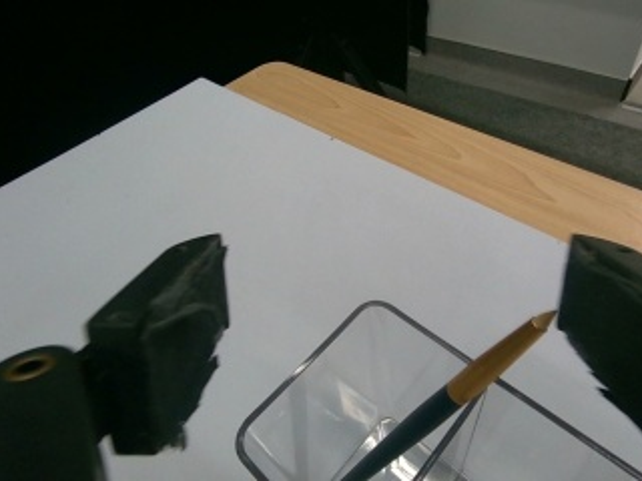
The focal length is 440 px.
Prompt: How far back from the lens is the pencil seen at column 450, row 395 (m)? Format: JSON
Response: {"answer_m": 0.12}

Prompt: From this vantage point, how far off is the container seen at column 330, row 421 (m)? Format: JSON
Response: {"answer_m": 0.16}

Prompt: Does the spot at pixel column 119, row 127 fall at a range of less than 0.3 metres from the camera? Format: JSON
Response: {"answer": false}

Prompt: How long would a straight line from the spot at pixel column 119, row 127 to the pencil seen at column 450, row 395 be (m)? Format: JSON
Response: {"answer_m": 0.43}

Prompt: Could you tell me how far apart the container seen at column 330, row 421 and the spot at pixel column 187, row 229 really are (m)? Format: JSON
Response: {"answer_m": 0.21}

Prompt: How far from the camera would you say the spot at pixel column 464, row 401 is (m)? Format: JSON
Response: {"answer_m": 0.12}

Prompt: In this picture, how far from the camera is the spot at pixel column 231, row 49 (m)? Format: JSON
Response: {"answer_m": 1.12}

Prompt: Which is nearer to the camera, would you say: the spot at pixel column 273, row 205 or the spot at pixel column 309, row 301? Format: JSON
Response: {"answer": "spot at pixel column 309, row 301"}

